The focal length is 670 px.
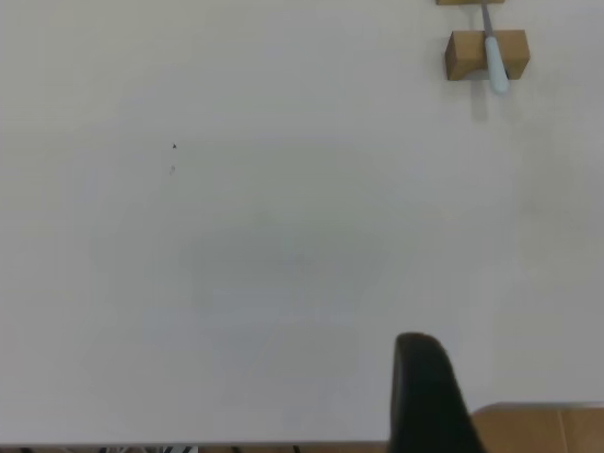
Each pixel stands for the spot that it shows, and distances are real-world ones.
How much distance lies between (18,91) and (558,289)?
478 mm

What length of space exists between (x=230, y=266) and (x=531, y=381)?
23.6cm

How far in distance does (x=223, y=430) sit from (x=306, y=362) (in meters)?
0.075

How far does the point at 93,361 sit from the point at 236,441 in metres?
0.120

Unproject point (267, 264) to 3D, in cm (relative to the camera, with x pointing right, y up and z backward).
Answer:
(-2.7, -3.0, -52.1)

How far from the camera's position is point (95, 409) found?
474 mm

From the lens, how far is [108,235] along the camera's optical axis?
53.0cm

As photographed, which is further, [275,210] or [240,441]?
[275,210]

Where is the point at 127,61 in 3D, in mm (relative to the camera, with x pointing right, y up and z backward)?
(-156, 148, -602)

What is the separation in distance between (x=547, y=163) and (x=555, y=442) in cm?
77.9

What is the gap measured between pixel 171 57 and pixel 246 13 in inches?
3.29

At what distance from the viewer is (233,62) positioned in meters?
0.602

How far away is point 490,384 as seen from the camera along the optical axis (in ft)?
1.584

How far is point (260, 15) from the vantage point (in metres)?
0.625

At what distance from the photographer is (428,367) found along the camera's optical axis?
0.357 ft

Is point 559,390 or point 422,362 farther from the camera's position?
point 559,390

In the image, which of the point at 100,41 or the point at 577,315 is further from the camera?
the point at 100,41

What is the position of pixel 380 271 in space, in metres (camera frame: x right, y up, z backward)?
(0.060, -0.035, -0.518)

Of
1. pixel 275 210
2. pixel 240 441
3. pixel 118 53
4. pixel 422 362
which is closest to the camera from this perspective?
pixel 422 362

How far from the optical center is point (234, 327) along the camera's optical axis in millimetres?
499

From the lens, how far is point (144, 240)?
20.81 inches

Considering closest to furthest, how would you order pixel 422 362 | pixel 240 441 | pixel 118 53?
1. pixel 422 362
2. pixel 240 441
3. pixel 118 53

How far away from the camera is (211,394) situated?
479mm
